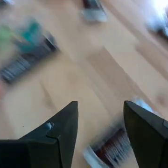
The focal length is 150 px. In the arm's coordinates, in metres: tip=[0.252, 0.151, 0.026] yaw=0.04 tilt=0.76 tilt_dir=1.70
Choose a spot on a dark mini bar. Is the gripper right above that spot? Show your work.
Dark mini bar: at (110, 143)
Going straight down, the gripper lands at: (104, 119)
Gap right in the picture ≈ 0.005 m
Gap up in the picture ≈ -0.023 m
Picture right, in the arm's axes = (cos(yaw), sin(yaw)) = (cos(0.04), sin(0.04)) = (0.999, 0.040)
Picture up, in the arm's axes = (-sin(yaw), cos(yaw)) = (-0.040, 0.999)
Move = gap right · picture right + gap up · picture up = 0.005 · (0.999, 0.040) + (-0.023) · (-0.040, 0.999) = (0.006, -0.023) m
New position = tip + move = (0.252, 0.151) + (0.006, -0.023) = (0.258, 0.128) m
Length of the move = √(0.006² + (-0.023)²) = 0.024 m
Lined up (within 0.02 m)? 0.024 ≥ 0.02, so no
